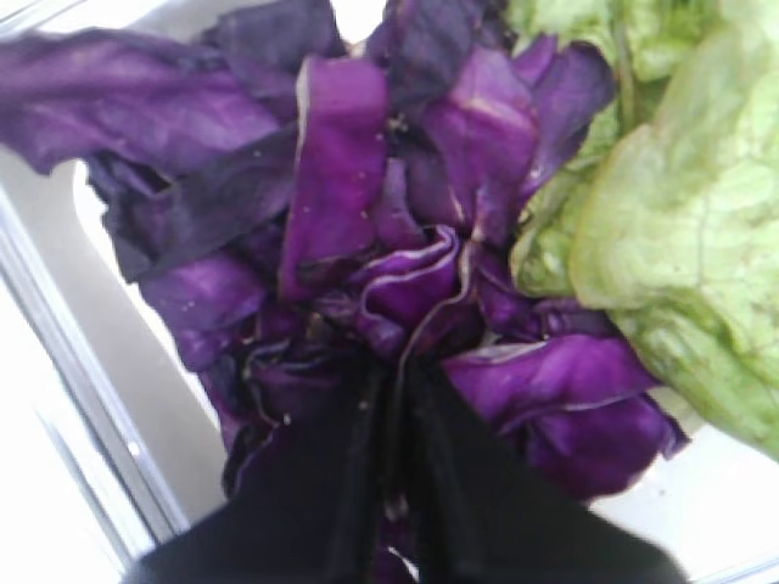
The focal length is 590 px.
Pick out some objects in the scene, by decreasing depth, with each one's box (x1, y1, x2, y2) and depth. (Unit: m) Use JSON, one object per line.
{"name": "purple cabbage", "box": [0, 0, 685, 500], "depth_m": 0.112}
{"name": "green lettuce", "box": [512, 0, 779, 457], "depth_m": 0.103}

